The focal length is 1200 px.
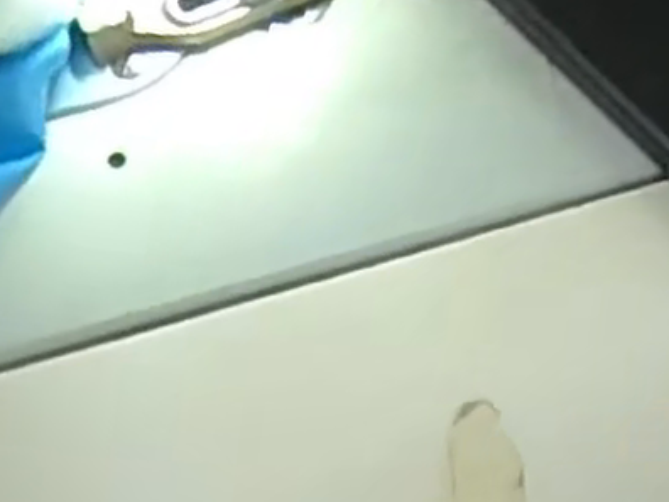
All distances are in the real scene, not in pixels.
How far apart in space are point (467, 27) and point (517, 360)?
0.082 metres

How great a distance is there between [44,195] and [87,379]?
1.73 inches

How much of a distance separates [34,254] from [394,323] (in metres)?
0.080

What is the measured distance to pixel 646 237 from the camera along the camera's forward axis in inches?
10.19

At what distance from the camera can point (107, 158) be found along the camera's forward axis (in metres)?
0.278

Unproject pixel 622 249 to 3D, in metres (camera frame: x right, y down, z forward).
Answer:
(0.063, 0.000, 0.258)

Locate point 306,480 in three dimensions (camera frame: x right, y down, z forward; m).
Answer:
(-0.006, 0.047, 0.244)

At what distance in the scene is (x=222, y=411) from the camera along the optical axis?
9.94 inches

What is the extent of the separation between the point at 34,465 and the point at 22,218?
56 millimetres

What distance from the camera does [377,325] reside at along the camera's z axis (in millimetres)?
257

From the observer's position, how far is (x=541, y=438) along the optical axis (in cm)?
24.5

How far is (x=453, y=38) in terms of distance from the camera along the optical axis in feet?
0.933

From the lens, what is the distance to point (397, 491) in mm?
242

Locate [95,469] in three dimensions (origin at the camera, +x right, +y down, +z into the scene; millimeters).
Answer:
(-49, 45, 250)

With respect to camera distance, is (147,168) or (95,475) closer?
(95,475)

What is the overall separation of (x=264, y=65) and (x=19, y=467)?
106mm

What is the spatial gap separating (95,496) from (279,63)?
4.24 inches

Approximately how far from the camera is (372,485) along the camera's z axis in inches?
9.54

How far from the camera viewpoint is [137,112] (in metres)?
0.282

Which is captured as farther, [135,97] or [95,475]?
[135,97]

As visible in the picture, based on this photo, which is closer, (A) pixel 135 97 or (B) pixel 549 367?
(B) pixel 549 367
